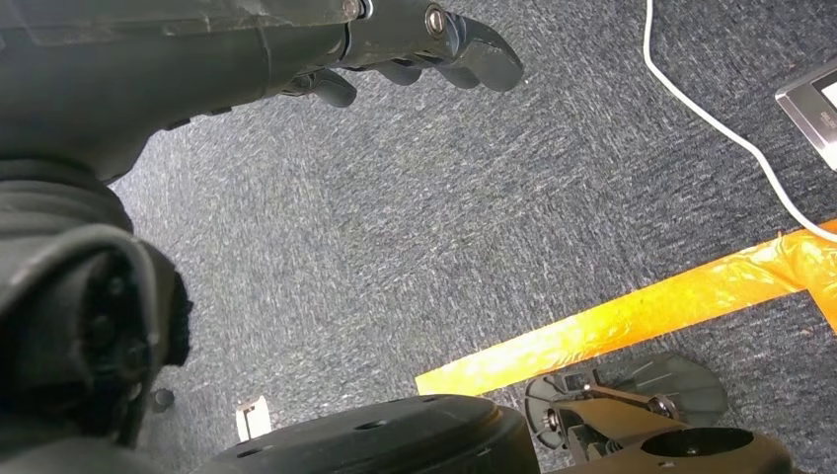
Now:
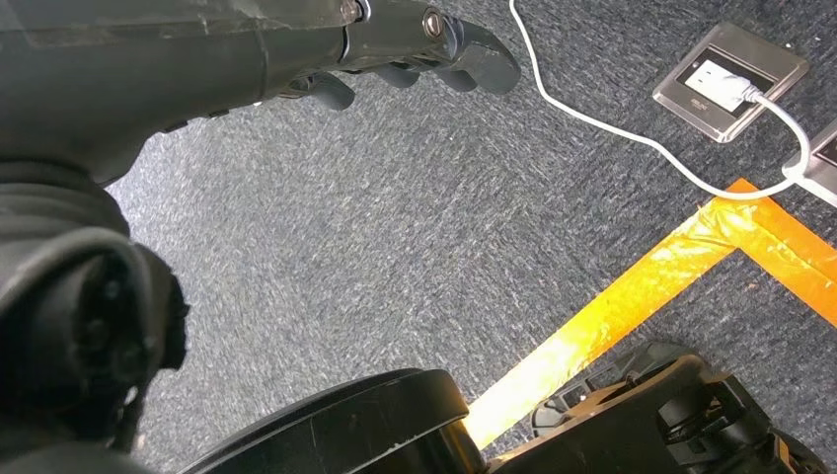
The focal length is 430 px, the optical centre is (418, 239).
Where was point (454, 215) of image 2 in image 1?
[506, 166]
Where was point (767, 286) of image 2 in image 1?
[822, 338]
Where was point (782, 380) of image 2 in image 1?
[797, 431]
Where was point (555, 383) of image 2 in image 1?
[559, 361]
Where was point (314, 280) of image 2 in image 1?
[343, 190]
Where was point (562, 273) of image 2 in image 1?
[602, 258]
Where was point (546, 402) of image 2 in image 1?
[546, 376]
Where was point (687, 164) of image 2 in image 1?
[785, 184]
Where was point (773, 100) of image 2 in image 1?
out of view
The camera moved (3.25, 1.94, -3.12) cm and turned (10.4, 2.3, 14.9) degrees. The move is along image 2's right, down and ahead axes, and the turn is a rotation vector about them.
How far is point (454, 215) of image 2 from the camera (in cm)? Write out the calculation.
In image 1: (506, 166)
Lens distortion: small
Without the rotation = (506, 166) rotated by (-10.4, -2.3, -14.9) degrees = (476, 227)
Shift in x = 476 − 454 = 22 px
Pixels from centre = 476 − 418 = 58 px
Depth = (focal length × move right − pixels from centre × move ahead) ÷ shift = (430 × 3.25 − 58 × (-3.12)) ÷ 22 = (1397.5 − (-180.96)) ÷ 22 = 1578.46 ÷ 22 = 71.7 cm
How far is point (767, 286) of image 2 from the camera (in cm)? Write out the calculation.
In image 1: (822, 338)
Lens distortion: small
Without the rotation = (822, 338) rotated by (-10.4, -2.3, -14.9) degrees = (826, 310)
Shift in x = 826 − 767 = 59 px
Pixels from centre = 826 − 418 = 408 px
Depth = (focal length × move right − pixels from centre × move ahead) ÷ shift = (430 × 3.25 − 408 × (-3.12)) ÷ 59 = (1397.5 − (-1272.96)) ÷ 59 = 2670.46 ÷ 59 = 45.3 cm
